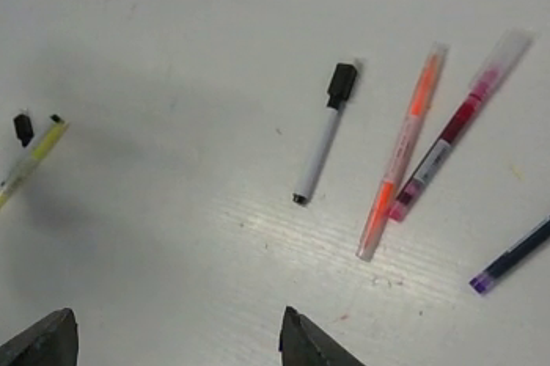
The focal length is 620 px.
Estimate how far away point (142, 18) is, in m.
0.561
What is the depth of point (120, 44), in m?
0.568
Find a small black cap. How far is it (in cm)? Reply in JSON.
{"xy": [340, 88], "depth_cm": 43.4}
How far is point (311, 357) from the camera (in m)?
0.113
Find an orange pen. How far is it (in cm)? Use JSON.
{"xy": [434, 63], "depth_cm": 41.3}
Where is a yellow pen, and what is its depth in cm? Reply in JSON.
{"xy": [40, 150], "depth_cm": 58.2}
